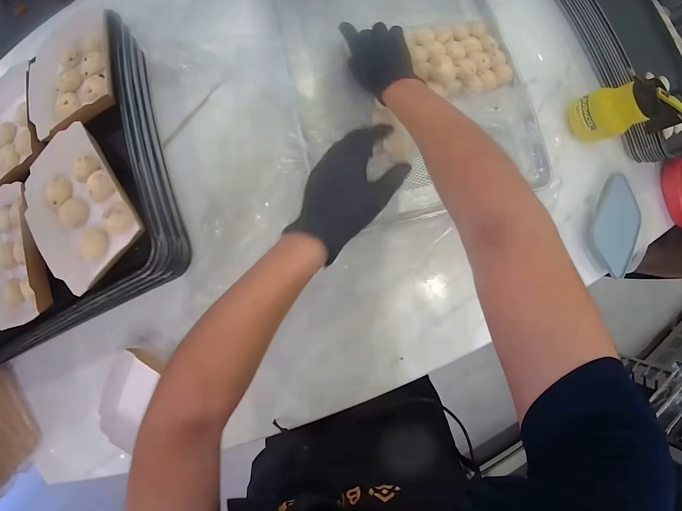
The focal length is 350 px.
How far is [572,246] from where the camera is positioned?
0.553 metres

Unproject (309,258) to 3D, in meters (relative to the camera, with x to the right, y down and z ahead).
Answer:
(-0.028, 0.003, 0.314)

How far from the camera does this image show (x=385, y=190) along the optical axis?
0.337m

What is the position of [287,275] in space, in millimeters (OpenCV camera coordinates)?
(-47, 18, 305)

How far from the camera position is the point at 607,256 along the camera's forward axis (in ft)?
1.758

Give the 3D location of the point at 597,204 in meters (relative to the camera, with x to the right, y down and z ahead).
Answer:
(0.509, -0.109, 0.546)

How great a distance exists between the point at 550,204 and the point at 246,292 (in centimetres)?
48.7

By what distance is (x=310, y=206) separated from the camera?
1.120 feet

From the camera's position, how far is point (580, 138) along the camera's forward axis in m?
0.541

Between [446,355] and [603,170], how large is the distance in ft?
1.683

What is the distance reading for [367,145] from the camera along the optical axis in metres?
0.347

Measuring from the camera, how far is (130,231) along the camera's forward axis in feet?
1.026

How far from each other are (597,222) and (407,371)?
0.474m

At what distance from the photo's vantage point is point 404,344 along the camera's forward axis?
0.526 meters

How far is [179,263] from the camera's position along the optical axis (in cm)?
41.3
